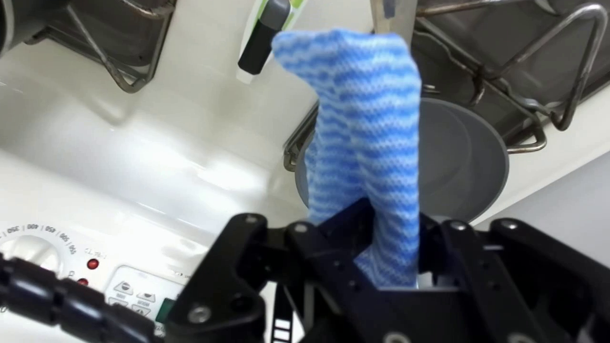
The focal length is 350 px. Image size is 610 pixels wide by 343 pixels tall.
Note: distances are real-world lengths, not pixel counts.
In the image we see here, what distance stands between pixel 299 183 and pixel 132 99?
0.765 feet

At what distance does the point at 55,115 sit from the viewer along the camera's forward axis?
438 millimetres

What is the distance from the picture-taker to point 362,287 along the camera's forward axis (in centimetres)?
8.7

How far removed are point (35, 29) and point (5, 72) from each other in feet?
0.586

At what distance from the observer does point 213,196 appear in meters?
0.479

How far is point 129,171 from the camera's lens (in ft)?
1.543

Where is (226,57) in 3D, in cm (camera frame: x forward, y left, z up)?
(36.8, 8.4, 12.1)

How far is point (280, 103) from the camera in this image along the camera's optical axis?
1.313 ft

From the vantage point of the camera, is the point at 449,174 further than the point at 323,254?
Yes

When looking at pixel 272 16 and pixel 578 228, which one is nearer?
pixel 272 16

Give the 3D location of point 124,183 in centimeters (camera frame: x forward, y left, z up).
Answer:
(47.4, 24.7, -1.4)

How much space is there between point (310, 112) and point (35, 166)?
0.365m

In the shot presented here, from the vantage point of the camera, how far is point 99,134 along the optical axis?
452mm

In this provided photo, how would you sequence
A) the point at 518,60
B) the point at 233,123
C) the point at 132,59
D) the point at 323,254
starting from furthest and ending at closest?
the point at 233,123 → the point at 132,59 → the point at 518,60 → the point at 323,254

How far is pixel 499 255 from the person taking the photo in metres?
0.110

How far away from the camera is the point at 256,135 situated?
43.6 centimetres

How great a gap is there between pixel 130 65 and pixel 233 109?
11.8cm
